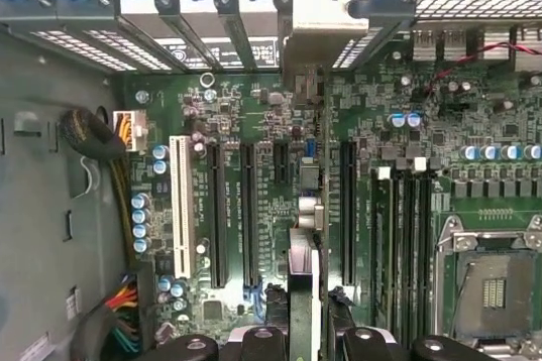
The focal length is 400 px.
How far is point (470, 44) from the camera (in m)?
0.229
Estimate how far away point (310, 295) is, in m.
0.130
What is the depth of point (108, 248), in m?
0.230
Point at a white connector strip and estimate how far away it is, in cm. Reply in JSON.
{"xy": [180, 143], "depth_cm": 23.4}
